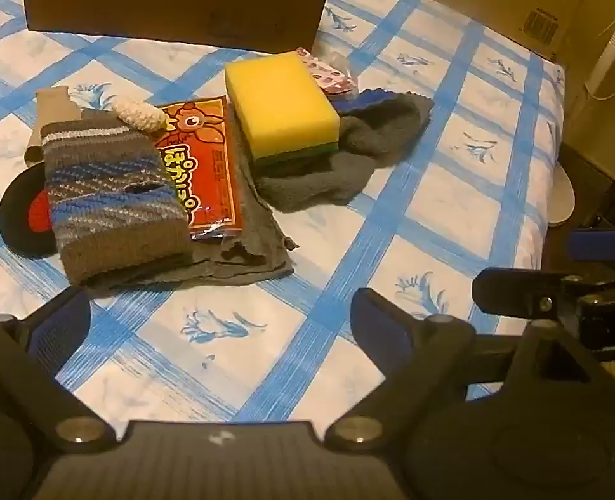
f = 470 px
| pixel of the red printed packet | <200, 169> |
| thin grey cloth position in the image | <242, 245> |
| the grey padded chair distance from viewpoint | Grey padded chair not found |
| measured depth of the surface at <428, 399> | 0.07 metres |
